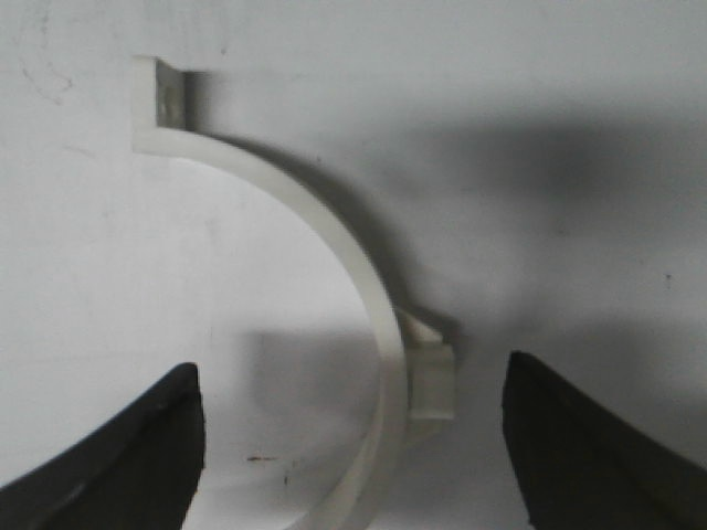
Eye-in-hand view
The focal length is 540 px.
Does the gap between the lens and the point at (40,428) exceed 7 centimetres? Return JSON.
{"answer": true}
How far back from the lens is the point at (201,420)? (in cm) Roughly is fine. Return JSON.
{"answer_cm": 11}
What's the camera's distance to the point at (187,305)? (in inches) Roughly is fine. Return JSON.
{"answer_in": 6}
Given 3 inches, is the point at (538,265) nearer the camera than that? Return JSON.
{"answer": false}
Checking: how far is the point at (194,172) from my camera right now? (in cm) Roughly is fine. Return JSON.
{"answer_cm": 14}
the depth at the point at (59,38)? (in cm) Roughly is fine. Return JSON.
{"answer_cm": 14}
